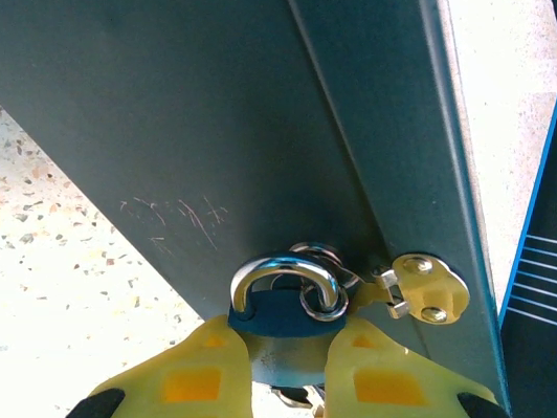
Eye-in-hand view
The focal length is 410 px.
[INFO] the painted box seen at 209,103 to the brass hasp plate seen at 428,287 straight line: 2.1 inches
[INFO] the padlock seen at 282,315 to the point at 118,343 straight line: 4.0 inches
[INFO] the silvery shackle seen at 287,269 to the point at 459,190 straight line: 1.3 inches
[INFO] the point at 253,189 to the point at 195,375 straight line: 1.3 inches
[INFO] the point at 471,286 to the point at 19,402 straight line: 5.7 inches
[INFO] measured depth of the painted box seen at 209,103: 2.4 inches
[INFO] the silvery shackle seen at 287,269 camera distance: 3.0 inches
